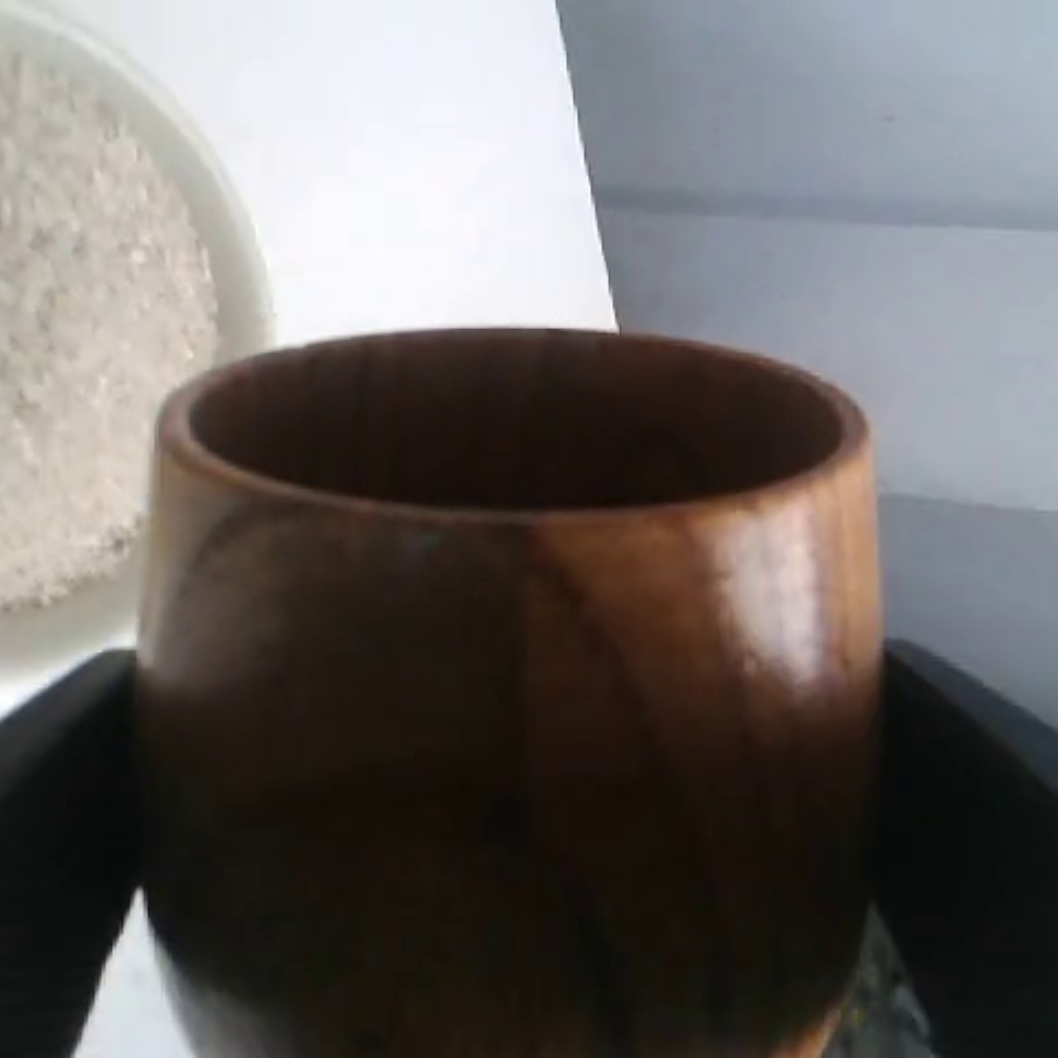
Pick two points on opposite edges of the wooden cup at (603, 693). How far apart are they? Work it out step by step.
True size ≈ 6.6 cm
Edge pixels: (137, 693), (878, 693)
Size in pixels = 878 - 137 = 741 px
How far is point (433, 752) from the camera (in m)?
0.08
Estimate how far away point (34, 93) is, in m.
0.21
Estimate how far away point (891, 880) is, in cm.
10.5
